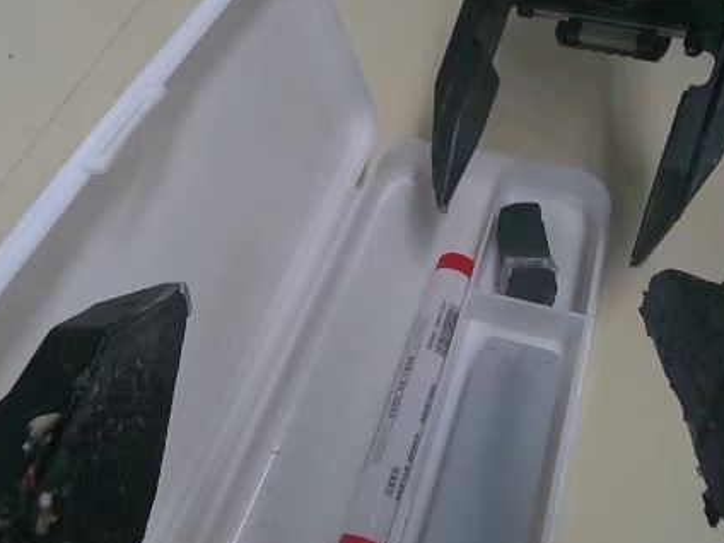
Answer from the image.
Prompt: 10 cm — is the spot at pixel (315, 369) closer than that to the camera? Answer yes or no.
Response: No

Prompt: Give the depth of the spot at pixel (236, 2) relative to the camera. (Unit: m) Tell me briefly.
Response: Looking through the camera, the spot at pixel (236, 2) is about 0.179 m away.

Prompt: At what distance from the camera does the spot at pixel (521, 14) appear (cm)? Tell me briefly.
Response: Along the camera's viewing axis, the spot at pixel (521, 14) is 22.7 cm out.

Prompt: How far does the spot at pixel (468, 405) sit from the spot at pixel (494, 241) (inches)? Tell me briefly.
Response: The spot at pixel (494, 241) and the spot at pixel (468, 405) are 2.5 in apart.

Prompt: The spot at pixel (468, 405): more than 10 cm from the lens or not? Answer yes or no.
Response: Yes

